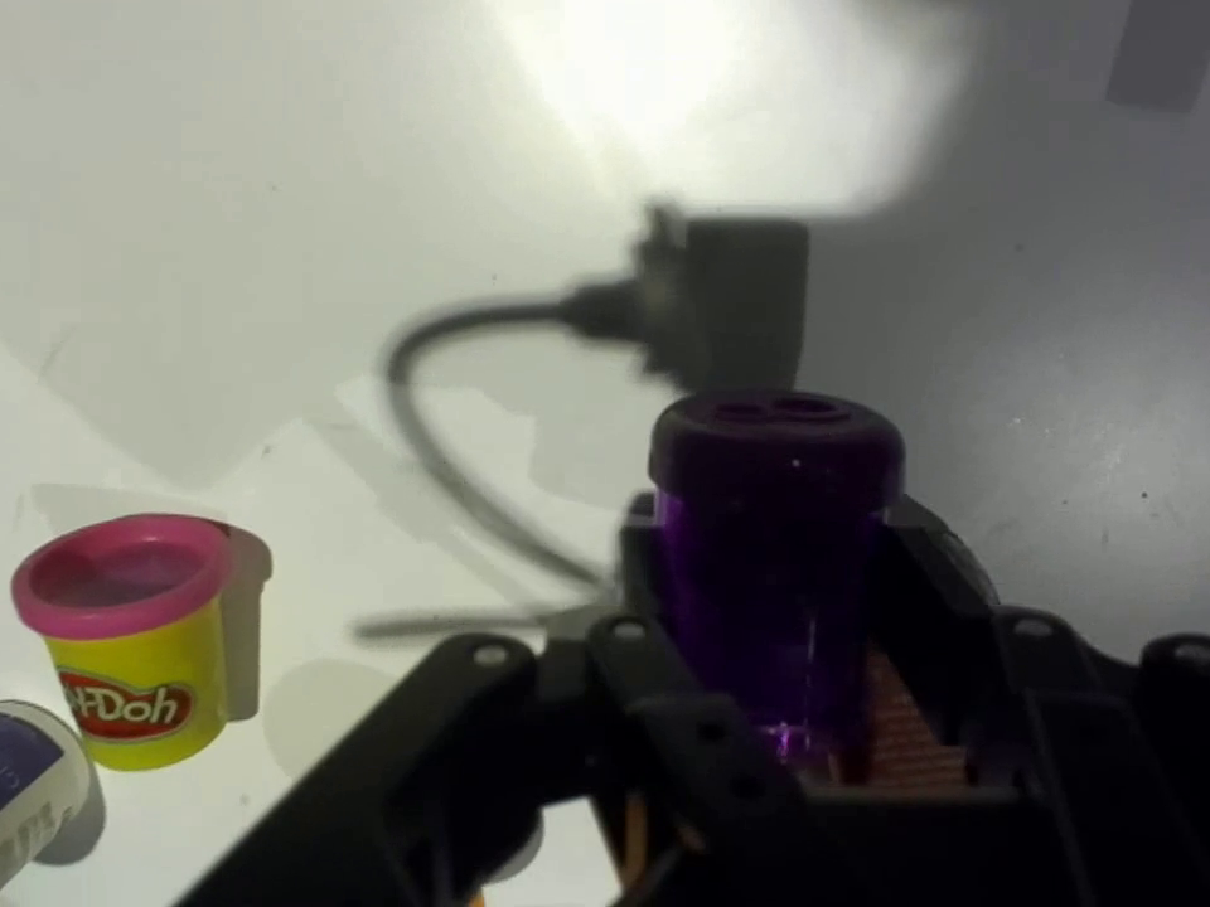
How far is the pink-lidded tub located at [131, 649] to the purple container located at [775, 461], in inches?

6.7 in.

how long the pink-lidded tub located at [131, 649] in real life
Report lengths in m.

0.067 m.

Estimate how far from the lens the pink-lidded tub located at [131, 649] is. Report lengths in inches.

9.0 in.

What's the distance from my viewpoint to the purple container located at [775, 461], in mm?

150 mm.

